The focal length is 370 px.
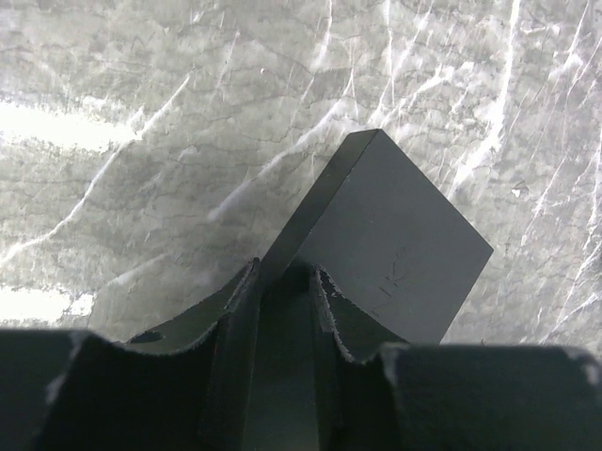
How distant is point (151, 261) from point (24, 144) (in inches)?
2.37

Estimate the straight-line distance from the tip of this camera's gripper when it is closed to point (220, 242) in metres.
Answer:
0.032

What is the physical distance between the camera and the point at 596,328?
0.991 ft

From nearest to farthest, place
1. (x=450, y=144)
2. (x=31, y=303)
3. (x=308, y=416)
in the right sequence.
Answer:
(x=31, y=303) → (x=308, y=416) → (x=450, y=144)

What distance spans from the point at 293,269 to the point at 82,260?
0.081m

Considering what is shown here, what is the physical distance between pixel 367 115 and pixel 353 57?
2.7 cm

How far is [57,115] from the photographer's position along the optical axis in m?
0.129

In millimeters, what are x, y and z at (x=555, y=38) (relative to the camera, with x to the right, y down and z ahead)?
(162, -120, 230)

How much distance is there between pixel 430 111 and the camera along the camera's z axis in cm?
19.7

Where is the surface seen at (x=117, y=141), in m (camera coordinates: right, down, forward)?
(-0.069, -0.033, 0.138)

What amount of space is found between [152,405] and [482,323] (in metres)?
0.239

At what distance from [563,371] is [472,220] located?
0.209m

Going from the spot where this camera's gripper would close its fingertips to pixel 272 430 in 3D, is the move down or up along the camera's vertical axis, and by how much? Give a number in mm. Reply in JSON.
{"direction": "down", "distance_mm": 66}

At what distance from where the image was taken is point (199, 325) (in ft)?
0.274

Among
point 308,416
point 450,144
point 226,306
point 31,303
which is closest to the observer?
point 226,306

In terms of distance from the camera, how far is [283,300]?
14.6 centimetres

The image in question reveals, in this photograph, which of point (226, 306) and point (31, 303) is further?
point (31, 303)

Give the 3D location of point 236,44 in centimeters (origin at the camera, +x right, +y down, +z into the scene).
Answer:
(-2.6, -7.6, 15.1)

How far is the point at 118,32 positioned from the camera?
0.133 meters

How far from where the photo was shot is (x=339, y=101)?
17.4cm

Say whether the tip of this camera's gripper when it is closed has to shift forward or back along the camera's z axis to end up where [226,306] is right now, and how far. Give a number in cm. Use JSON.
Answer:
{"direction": "back", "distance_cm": 5.3}

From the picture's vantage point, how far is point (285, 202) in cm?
17.0

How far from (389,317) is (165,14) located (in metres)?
0.156

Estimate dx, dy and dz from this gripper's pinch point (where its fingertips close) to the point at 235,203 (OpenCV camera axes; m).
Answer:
(-0.022, -0.028, 0.011)

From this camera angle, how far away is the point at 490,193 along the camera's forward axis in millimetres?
226

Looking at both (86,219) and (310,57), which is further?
(310,57)

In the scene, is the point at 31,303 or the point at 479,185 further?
the point at 479,185
